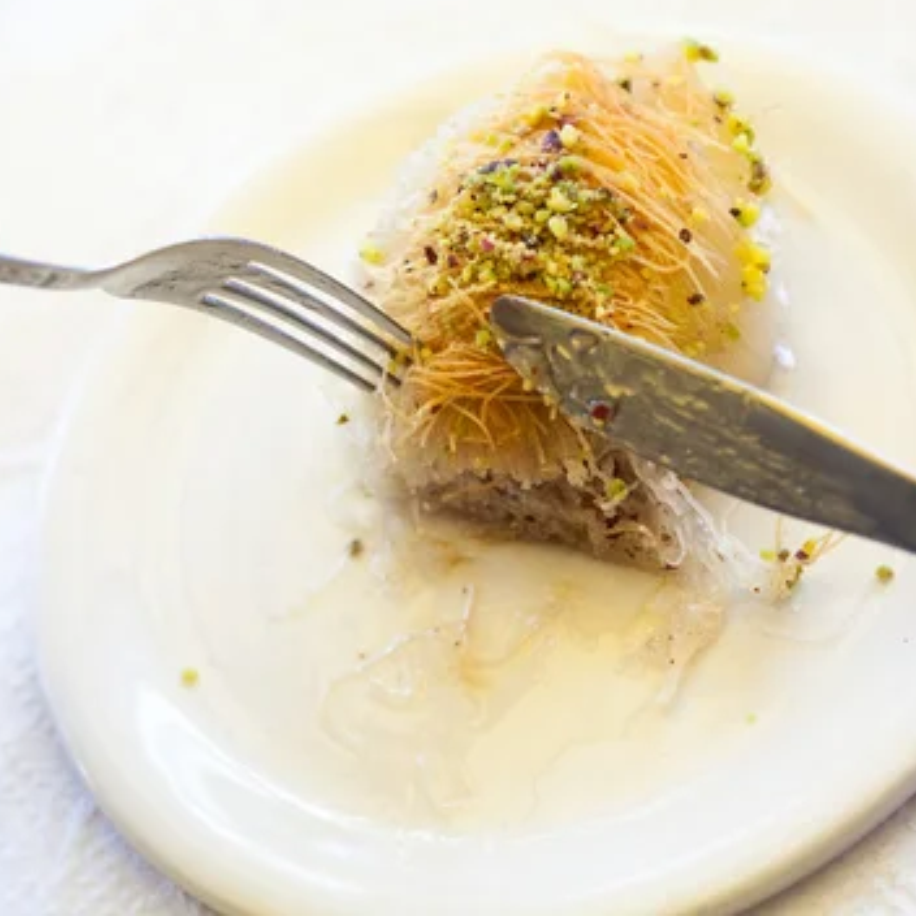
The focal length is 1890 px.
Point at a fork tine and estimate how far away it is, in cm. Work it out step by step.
Position in the image: (323, 287)
Edges: (227, 240), (412, 342)
Span in pixels = sqrt((412 - 227)**2 + (342 - 240)**2) = 211 px
Actual span ~ 4.1 cm
Distance = focal length * actual span / span in pixels = 1890 * 4.1 / 211 = 36.7 cm
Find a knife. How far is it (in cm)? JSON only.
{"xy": [815, 469], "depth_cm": 28.4}
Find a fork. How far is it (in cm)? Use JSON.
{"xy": [154, 274], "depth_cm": 34.3}
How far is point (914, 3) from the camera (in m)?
0.446
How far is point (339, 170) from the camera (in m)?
0.450
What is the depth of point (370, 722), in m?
0.374
